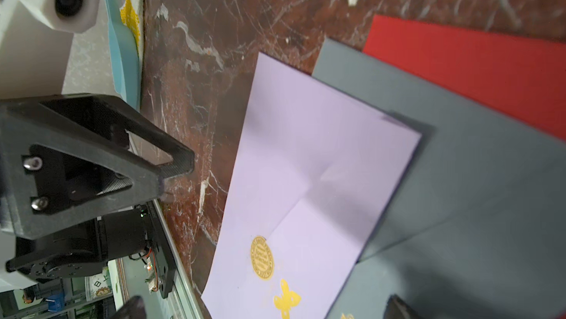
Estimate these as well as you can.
Operator: Assuming the fingertips can cover 3 cm in a straight line, is the round gold seal at [262, 259] too far for them to reach?
(A) No
(B) Yes
Robot: B
Operator: Express, in the camera's frame, the shift needed to bring the paper at [323, 151] to the location of the round gold seal at [262, 259]: left/right, up/down, forward/back.
(A) left: 3 cm, then down: 7 cm, then forward: 5 cm
(B) right: 3 cm, then down: 7 cm, then forward: 5 cm
(C) left: 3 cm, then up: 7 cm, then forward: 5 cm
(D) right: 3 cm, then up: 7 cm, then forward: 5 cm
Robot: A
